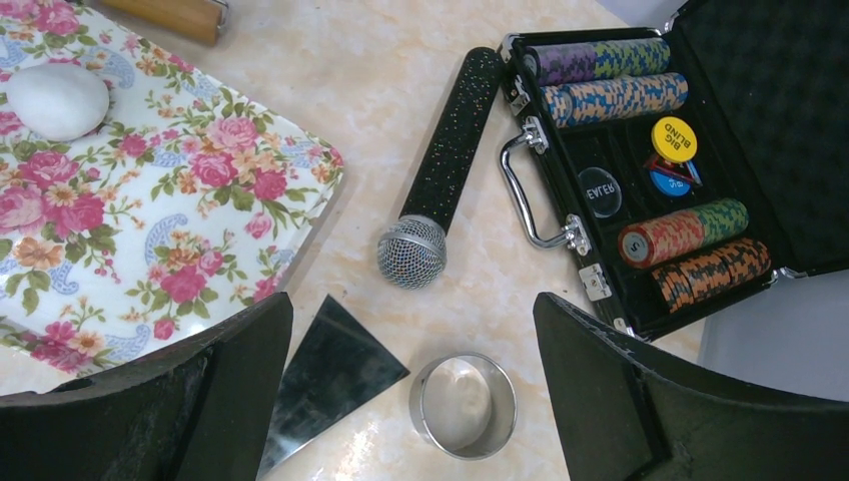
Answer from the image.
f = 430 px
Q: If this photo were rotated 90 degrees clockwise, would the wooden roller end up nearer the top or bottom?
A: top
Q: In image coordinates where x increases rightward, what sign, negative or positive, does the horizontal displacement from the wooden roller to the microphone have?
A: positive
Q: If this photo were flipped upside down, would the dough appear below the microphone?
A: yes
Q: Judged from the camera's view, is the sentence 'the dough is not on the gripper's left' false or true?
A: false
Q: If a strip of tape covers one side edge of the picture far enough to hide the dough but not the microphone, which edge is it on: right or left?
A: left
